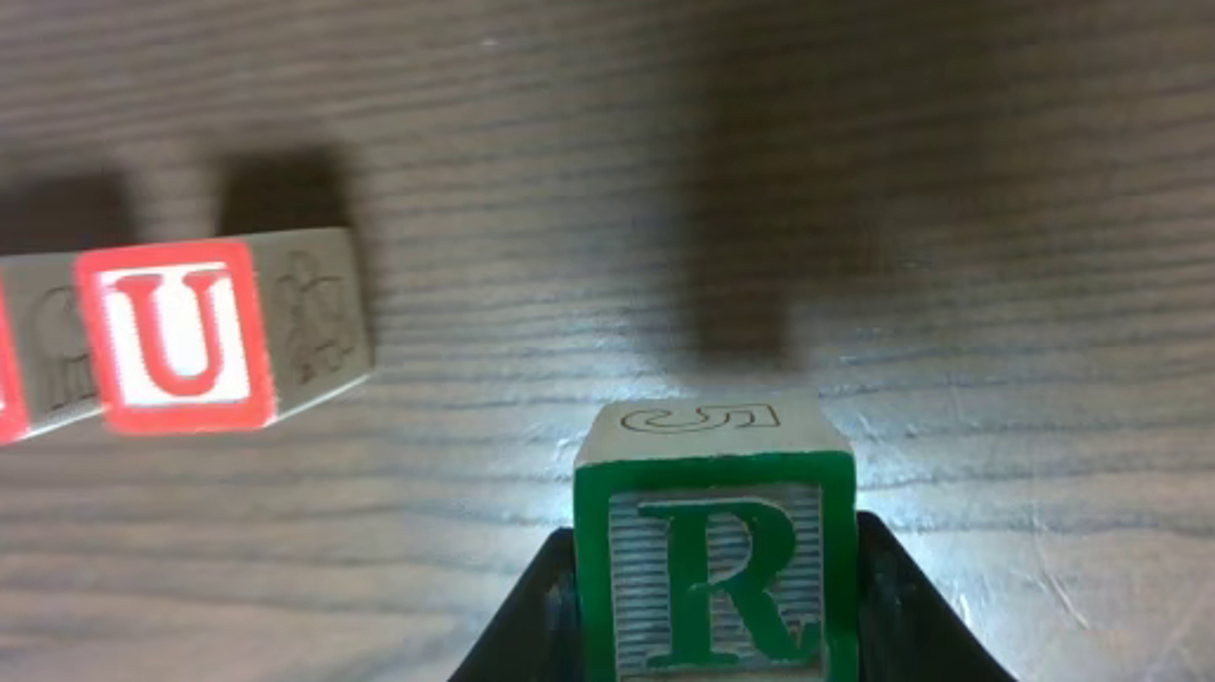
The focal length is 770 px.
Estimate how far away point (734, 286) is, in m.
0.140
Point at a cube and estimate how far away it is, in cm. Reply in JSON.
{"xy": [713, 480], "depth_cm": 8.0}
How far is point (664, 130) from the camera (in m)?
0.136
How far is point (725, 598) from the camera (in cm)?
8.0
